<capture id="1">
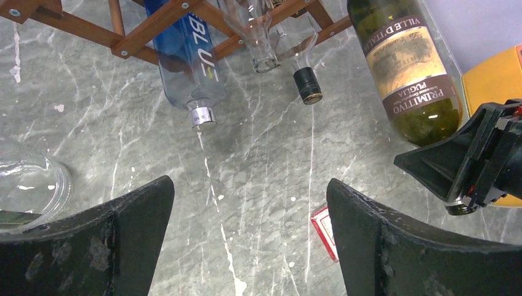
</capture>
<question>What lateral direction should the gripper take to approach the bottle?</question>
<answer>right</answer>
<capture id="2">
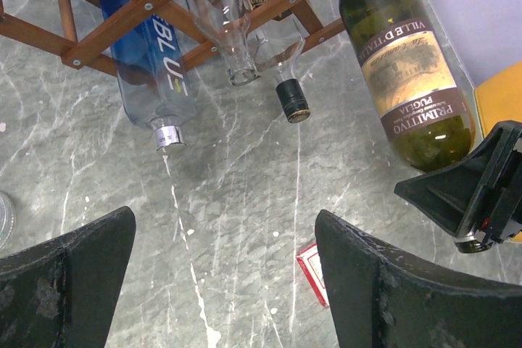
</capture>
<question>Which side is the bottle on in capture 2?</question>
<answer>right</answer>
